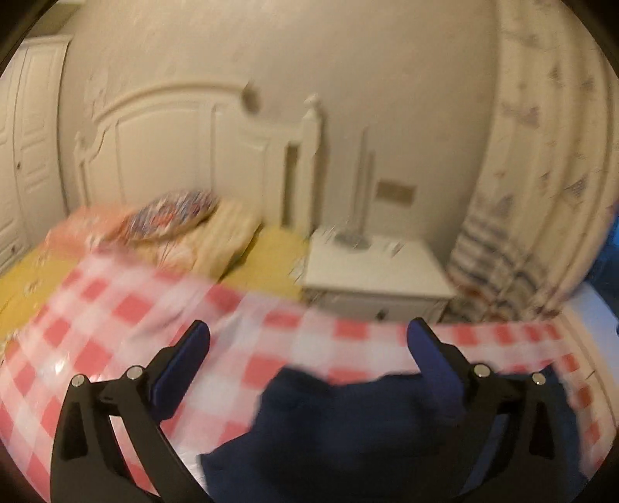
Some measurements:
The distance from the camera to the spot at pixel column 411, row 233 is 104.1 centimetres.
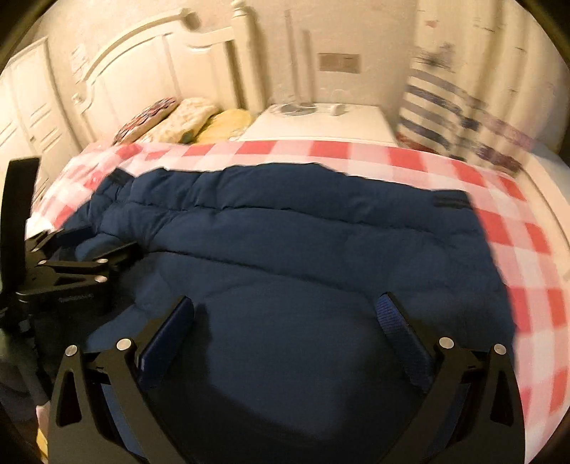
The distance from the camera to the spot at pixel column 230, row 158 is 31.7 centimetres.
